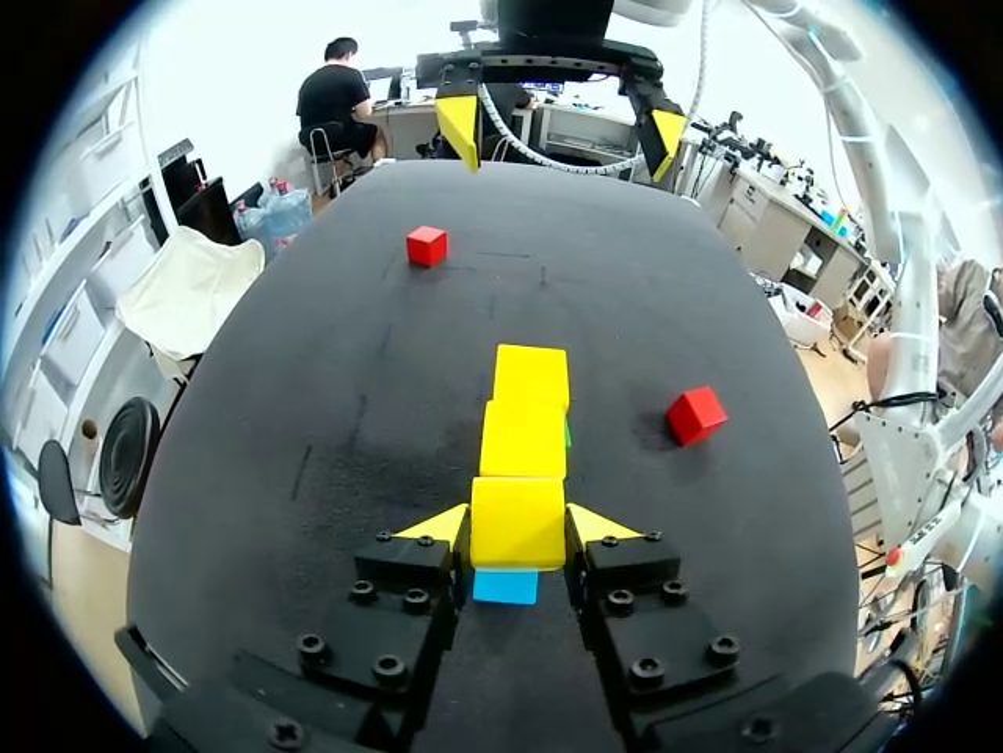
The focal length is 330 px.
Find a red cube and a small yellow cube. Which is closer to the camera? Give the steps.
Red cube: pixel (430, 242), depth ≈ 29.7 cm
Small yellow cube: pixel (524, 443), depth ≈ 11.9 cm
Comparison: 11.9 < 29.7
Closer to the camera: small yellow cube
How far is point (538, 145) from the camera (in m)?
1.928
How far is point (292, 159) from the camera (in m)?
1.648
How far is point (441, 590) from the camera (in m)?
0.067
